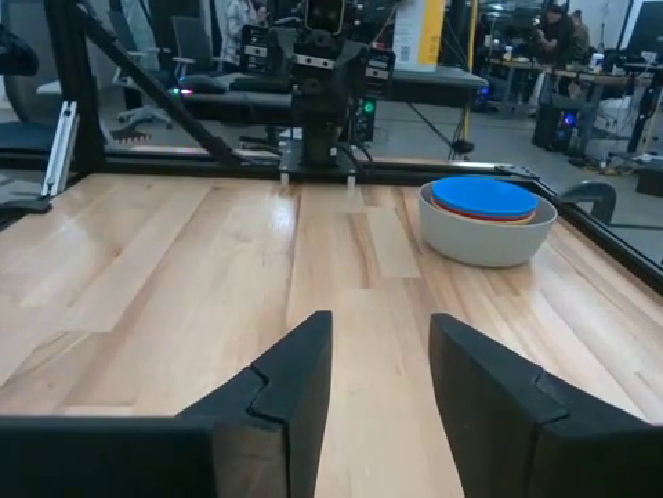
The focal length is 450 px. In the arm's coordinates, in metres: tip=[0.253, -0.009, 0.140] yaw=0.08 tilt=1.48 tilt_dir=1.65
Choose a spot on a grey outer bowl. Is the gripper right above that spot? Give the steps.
Grey outer bowl: at (478, 242)
Where the gripper would land: below the image
Gap right in the image ≈ 0.138 m
Gap up in the image ≈ 0.351 m
Image right, in the arm's axes = (cos(yaw), sin(yaw)) = (cos(0.08), sin(0.08)) = (0.997, 0.080)
Image up, in the arm's axes = (-sin(yaw), cos(yaw)) = (-0.080, 0.997)
Move = gap right · image right + gap up · image up = 0.138 · (0.997, 0.080) + 0.351 · (-0.080, 0.997) = (0.110, 0.361) m
Goal = tip + move = (0.253, -0.009) + (0.110, 0.361) = (0.363, 0.352) m
Length of the move = √(0.110² + 0.361²) = 0.377 m
Lined up (within 0.02 m)? 0.377 ≥ 0.02, so no
